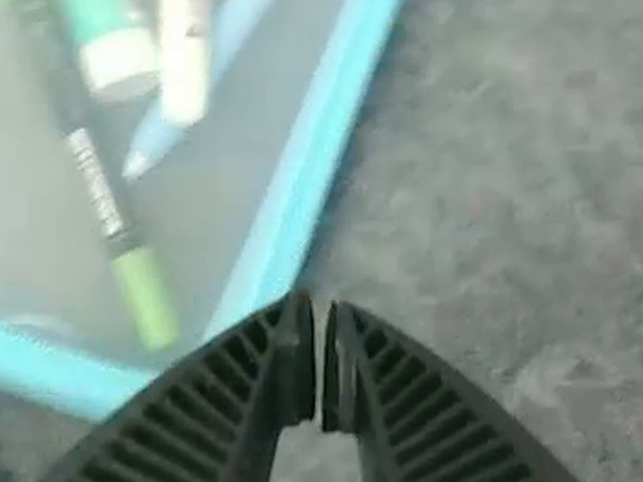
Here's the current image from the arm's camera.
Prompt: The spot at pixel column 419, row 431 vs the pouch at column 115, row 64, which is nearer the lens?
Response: Out of the spot at pixel column 419, row 431 and the pouch at column 115, row 64, closest to the camera is the spot at pixel column 419, row 431.

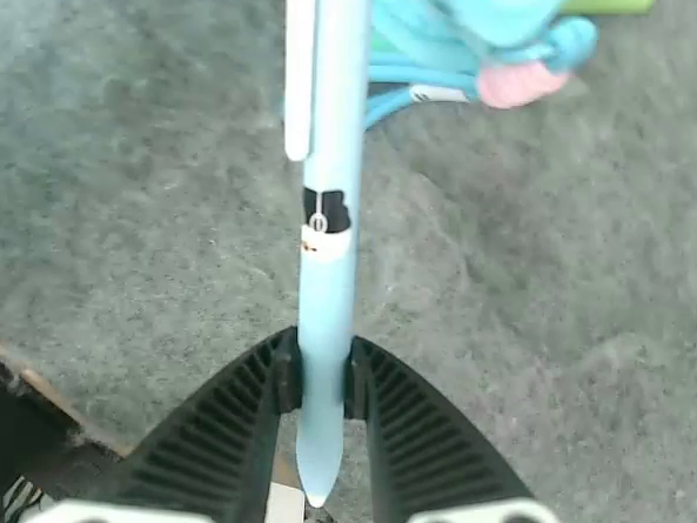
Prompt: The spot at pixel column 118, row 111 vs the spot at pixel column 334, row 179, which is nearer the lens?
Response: Out of the spot at pixel column 118, row 111 and the spot at pixel column 334, row 179, closest to the camera is the spot at pixel column 334, row 179.

